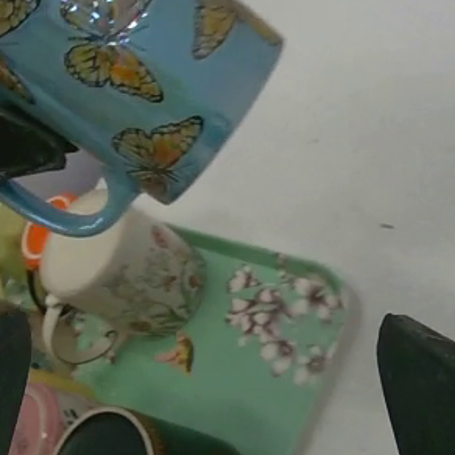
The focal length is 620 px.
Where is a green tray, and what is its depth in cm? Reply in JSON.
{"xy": [256, 401], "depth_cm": 47.5}
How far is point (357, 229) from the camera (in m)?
0.492
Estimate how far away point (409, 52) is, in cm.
54.0
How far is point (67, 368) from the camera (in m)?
0.614
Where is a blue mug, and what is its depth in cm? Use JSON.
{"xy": [80, 19], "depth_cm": 20.4}
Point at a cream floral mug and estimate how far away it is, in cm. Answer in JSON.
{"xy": [134, 276], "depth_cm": 50.0}
